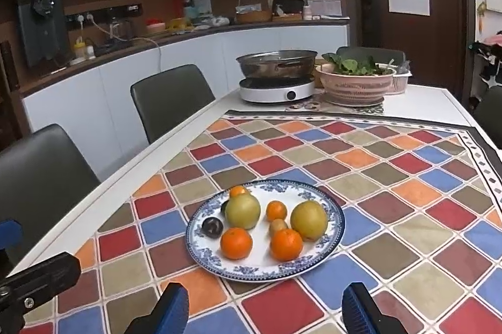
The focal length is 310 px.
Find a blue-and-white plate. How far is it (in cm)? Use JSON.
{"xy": [259, 268], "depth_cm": 36.0}
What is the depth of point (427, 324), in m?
0.274
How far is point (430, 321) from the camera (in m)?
0.277
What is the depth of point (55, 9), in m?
1.015
